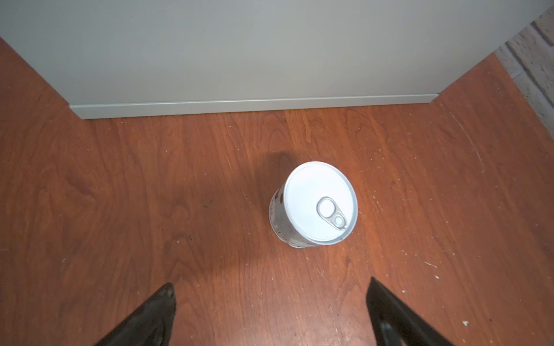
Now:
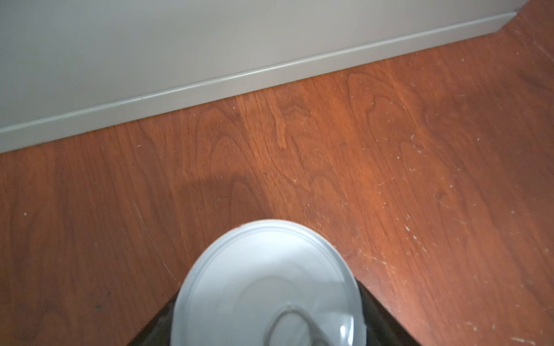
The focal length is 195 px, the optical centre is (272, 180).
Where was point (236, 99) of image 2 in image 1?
[284, 111]
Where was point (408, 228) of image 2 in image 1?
[374, 197]
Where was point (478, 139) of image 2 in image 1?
[415, 158]
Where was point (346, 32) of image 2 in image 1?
[349, 88]
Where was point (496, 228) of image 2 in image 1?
[421, 205]
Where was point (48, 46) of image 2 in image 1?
[224, 71]
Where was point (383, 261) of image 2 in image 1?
[360, 211]
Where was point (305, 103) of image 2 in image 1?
[322, 121]
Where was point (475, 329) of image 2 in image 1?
[406, 254]
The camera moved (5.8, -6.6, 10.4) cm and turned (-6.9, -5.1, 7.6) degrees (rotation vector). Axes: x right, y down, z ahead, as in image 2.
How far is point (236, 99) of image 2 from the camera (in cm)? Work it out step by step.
Match in image 1: (284, 111)
Lens distortion: small
With the camera's turn undone = (284, 111) rotated by (6.9, 5.1, -7.6) degrees = (291, 80)
Parallax in x = 291 - 236 = 55 px
Pixels from centre = 291 - 272 = 19 px
Depth = (focal length * move right - pixels from centre * move ahead) / parallax = (195 * 5.8 - 19 * 10.4) / 55 = (1131 - 197.6) / 55 = 933.4 / 55 = 17.0 cm
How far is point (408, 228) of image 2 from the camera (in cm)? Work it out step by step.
Match in image 1: (374, 197)
Lens distortion: small
With the camera's turn undone = (374, 197) rotated by (6.9, 5.1, -7.6) degrees = (397, 158)
Parallax in y = 158 - 228 = -70 px
Pixels from centre = 158 - 180 = -22 px
Depth = (focal length * move down - pixels from centre * move ahead) / parallax = (195 * (-6.6) - (-22) * 10.4) / (-70) = (-1287 - (-228.8)) / (-70) = -1058.2 / (-70) = 15.1 cm
